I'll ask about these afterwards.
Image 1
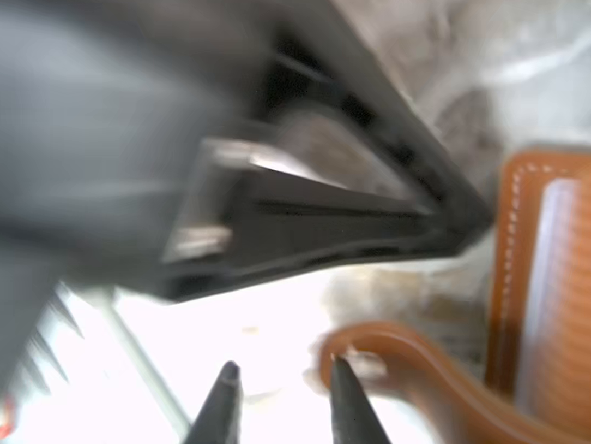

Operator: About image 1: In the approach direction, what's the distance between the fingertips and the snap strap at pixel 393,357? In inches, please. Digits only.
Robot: 0.2
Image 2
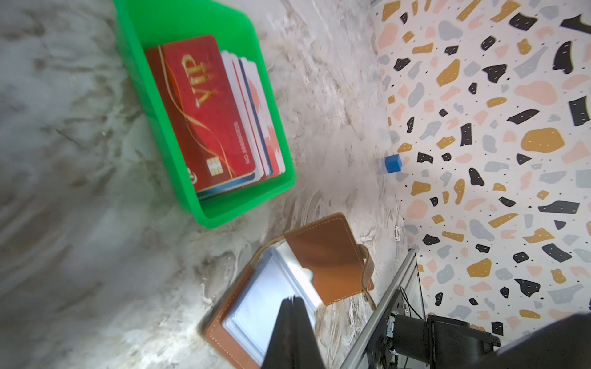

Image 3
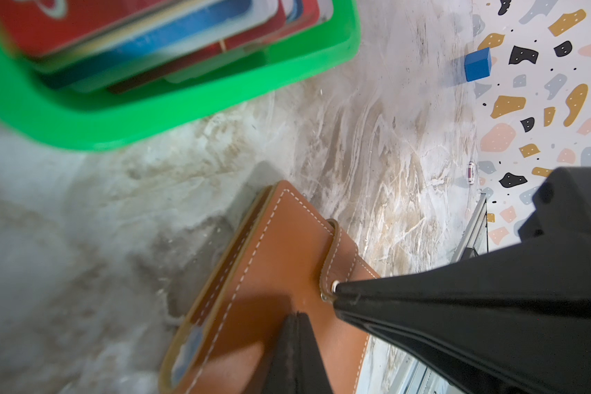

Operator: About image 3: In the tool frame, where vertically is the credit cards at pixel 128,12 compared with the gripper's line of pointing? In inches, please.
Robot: 3.9 up
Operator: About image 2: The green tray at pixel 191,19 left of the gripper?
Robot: yes
